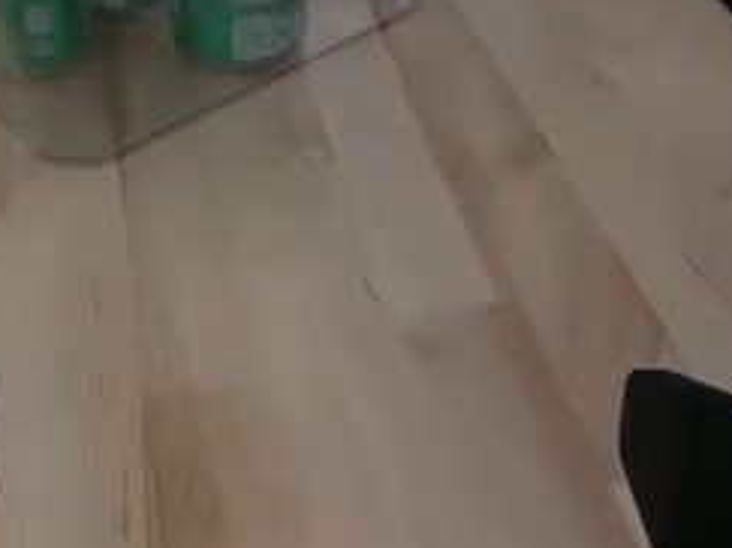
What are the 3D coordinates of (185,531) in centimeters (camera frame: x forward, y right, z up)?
(29.2, -5.5, -7.8)

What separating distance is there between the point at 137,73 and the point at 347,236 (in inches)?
5.90

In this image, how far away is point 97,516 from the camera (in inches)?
11.50

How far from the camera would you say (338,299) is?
36.4 centimetres

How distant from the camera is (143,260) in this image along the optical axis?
373mm

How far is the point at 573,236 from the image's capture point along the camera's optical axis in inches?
15.60

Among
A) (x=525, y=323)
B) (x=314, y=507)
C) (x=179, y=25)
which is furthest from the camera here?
(x=179, y=25)

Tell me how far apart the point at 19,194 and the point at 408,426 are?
19.2 cm

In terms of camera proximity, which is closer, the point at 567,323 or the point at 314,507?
the point at 314,507

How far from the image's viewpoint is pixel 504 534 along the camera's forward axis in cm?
30.1

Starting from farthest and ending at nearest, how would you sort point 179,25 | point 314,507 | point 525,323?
point 179,25, point 525,323, point 314,507

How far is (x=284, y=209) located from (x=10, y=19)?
5.58 inches

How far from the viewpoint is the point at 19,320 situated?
1.135 ft

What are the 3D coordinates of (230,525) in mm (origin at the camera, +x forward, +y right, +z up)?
(295, -42, -76)

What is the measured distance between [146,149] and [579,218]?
7.24 inches

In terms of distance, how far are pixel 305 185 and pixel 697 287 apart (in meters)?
0.154

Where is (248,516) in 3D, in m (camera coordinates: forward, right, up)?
(0.297, -0.037, -0.074)

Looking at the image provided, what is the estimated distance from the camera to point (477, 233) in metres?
0.395

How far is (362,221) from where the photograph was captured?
396mm

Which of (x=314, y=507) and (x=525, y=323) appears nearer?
(x=314, y=507)

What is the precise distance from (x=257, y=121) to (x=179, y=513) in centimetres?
20.2

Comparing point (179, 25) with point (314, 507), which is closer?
point (314, 507)

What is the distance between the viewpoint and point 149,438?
0.315 m
